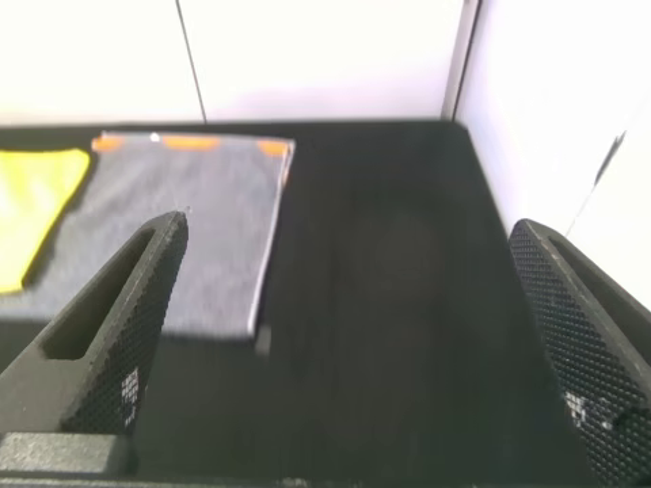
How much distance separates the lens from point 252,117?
749 millimetres

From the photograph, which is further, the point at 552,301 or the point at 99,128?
the point at 99,128

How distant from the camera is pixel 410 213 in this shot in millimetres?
593

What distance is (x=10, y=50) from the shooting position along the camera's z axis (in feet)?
2.160

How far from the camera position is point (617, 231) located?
369mm

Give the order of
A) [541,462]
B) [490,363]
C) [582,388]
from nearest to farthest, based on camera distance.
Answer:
[582,388] < [541,462] < [490,363]

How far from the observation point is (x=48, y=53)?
0.663 metres

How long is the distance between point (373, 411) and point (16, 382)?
37.7 centimetres

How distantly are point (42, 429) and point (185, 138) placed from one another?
2.274ft

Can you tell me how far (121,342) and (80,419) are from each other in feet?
0.055

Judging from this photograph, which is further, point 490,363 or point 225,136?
point 225,136

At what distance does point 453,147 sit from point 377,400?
44.0 centimetres

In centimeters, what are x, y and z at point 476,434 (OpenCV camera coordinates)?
(13.5, 17.1, 39.5)

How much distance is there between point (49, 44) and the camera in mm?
654

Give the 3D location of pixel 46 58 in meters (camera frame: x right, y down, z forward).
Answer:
(-0.435, -0.289, 0.670)

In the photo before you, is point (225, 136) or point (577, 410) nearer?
point (577, 410)

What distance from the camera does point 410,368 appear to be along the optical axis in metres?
0.439

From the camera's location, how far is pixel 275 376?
0.433 m

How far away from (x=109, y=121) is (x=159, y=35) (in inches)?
7.29

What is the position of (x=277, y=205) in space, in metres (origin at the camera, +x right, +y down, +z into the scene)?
(-0.066, -0.052, 0.600)

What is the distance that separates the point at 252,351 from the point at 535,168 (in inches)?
14.64

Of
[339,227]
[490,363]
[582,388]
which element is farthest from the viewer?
[339,227]

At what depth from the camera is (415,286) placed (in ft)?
1.668
